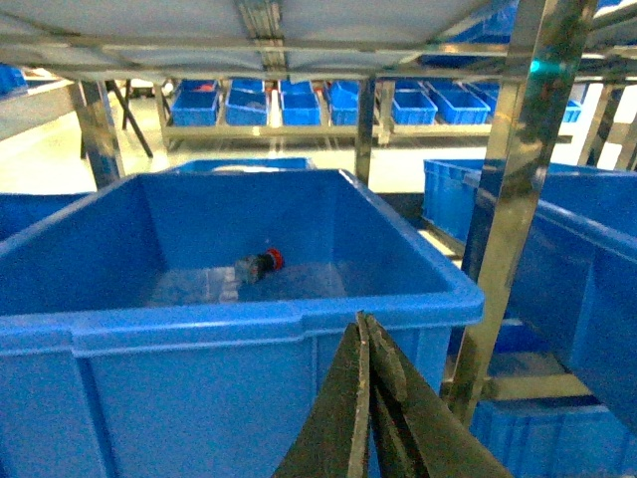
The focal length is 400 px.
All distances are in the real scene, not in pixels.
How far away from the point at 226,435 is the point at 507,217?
28.4 cm

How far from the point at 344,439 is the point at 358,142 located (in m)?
1.02

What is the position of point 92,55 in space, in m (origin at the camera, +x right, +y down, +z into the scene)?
(-0.339, -0.278, 0.573)

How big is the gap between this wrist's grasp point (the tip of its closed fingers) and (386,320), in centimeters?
14.1

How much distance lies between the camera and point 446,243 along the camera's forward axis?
0.99 metres

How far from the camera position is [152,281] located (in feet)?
2.11

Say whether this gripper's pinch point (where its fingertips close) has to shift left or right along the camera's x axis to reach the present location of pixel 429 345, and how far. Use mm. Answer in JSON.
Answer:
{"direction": "right", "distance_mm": 57}

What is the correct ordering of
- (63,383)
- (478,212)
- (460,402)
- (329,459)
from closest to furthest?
(329,459), (63,383), (478,212), (460,402)

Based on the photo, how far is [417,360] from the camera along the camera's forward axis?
260 mm

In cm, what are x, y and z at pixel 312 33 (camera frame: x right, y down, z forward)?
(-1.8, -24.8, 46.1)

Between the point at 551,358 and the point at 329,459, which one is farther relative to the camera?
the point at 551,358

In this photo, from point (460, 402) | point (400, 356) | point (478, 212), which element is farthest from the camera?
point (460, 402)

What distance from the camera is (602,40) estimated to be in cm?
52.2

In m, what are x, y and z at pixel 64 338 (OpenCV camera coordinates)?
(-0.139, 0.048, 0.209)

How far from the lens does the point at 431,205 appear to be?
41.58 inches

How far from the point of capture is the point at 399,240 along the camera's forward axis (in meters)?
0.37

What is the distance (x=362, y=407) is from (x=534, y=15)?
0.32 m

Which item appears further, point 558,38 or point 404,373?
point 558,38

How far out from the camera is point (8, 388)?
22.0cm

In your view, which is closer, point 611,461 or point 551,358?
point 551,358

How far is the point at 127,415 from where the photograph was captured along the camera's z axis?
238 millimetres

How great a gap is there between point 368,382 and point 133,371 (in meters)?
0.19

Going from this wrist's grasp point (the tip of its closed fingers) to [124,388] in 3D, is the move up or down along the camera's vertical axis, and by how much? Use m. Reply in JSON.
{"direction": "down", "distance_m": 0.059}

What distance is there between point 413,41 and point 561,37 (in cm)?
25.4

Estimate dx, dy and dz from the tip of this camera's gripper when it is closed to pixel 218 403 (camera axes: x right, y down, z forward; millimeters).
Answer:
(-74, 71, 140)

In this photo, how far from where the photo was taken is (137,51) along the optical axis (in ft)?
1.78

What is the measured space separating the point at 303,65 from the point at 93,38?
348 mm
